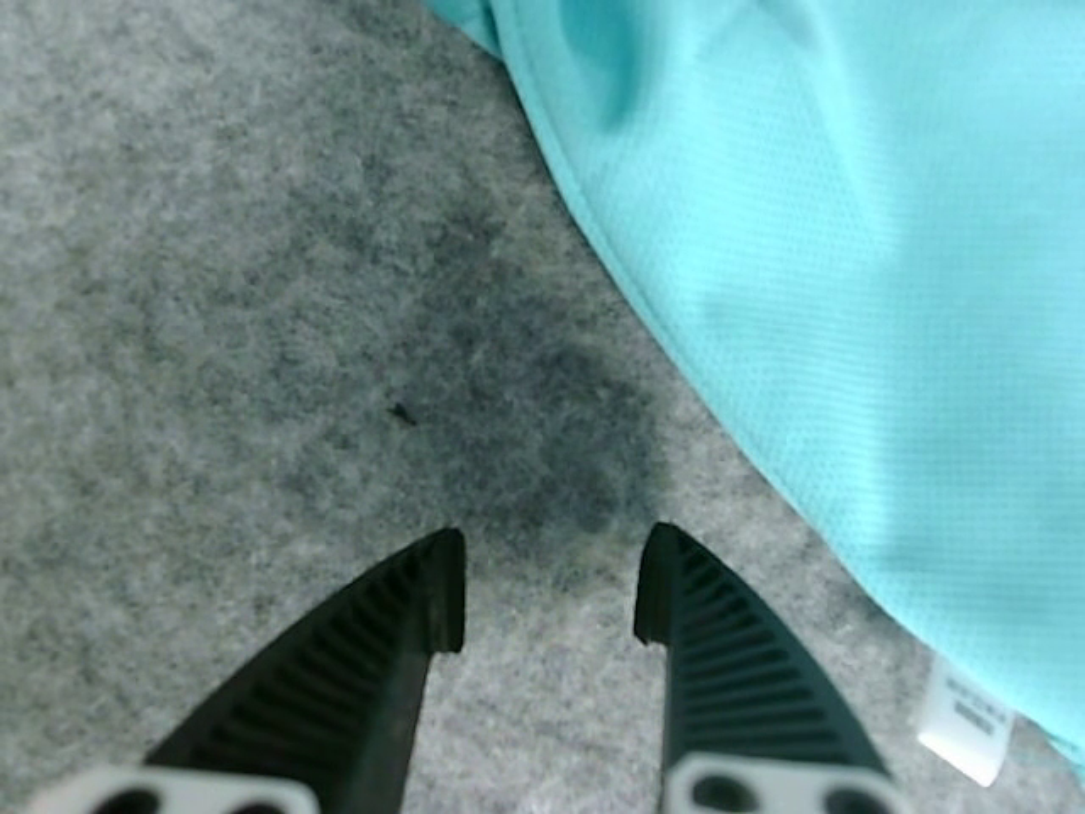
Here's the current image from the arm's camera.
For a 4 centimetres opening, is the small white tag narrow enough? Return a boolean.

True

